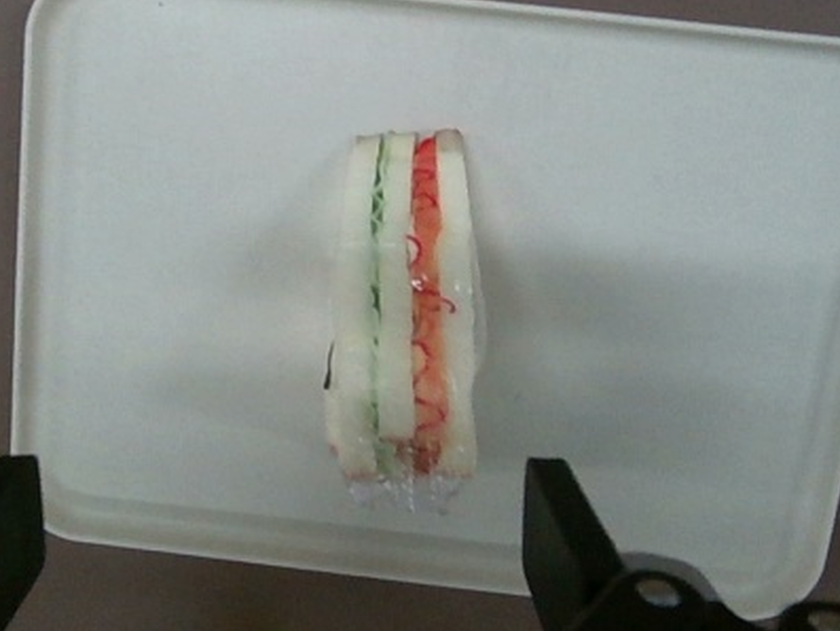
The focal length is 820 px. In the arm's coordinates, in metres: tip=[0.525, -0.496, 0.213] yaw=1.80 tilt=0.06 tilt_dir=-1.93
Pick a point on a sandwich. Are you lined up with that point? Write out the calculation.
Sandwich: at (405, 312)
Going straight down, the gripper lands at: (336, 292)
Gap right in the picture ≈ 0.026 m
Gap up in the picture ≈ -0.005 m
Picture right, in the arm's axes = (cos(yaw), sin(yaw)) = (cos(1.80), sin(1.80)) = (-0.227, 0.974)
Picture up, in the arm's axes = (-sin(yaw), cos(yaw)) = (-0.974, -0.227)
Move = gap right × picture right + gap up × picture up = 0.026 × (-0.227, 0.974) + (-0.005) × (-0.974, -0.227) = (-0.001, 0.026) m
Target = tip + move = (0.525, -0.496) + (-0.001, 0.026) = (0.524, -0.470) m
Distance to move = √((-0.001)² + 0.026²) = 0.026 m
Lined up (within 0.02 m)? 0.026 ≥ 0.02, so no
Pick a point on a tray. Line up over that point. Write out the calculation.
Tray: at (197, 153)
Going straight down, the gripper lands at: (336, 292)
Gap right in the picture ≈ -0.065 m
Gap up in the picture ≈ 0.049 m
Picture right, in the arm's axes = (cos(yaw), sin(yaw)) = (cos(1.80), sin(1.80)) = (-0.227, 0.974)
Picture up, in the arm's axes = (-sin(yaw), cos(yaw)) = (-0.974, -0.227)
Move = gap right × picture right + gap up × picture up = -0.065 × (-0.227, 0.974) + 0.049 × (-0.974, -0.227) = (-0.033, -0.074) m
Target = tip + move = (0.525, -0.496) + (-0.033, -0.074) = (0.492, -0.570) m
Distance to move = √((-0.033)² + (-0.074)²) = 0.081 m
Lined up before the move (within 0.02 m)? 0.081 ≥ 0.02, so no
